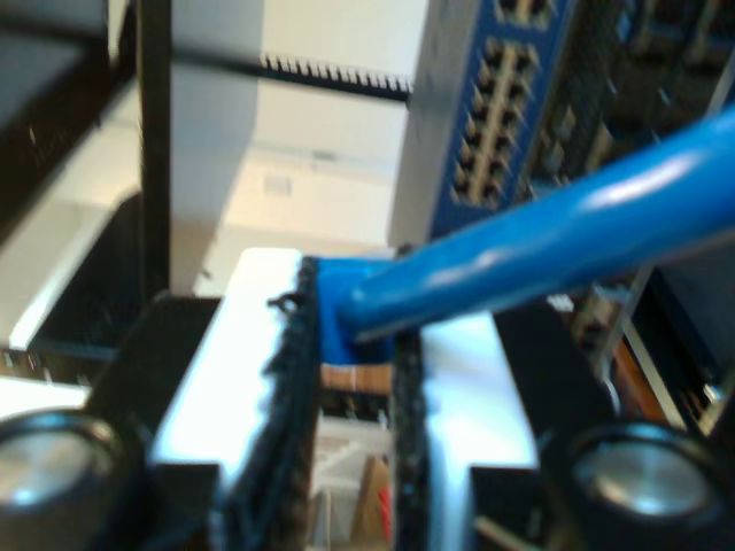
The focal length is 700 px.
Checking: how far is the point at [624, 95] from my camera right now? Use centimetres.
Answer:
The point at [624, 95] sits about 35.5 centimetres away.
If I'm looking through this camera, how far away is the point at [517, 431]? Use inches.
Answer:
Depth: 2.7 inches.
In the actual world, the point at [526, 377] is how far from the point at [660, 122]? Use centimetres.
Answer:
Around 32.4 centimetres.
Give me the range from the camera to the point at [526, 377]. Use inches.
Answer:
Roughly 3.0 inches.
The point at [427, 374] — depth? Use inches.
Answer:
3.1 inches from the camera.
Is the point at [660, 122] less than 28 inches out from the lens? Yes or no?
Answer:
yes
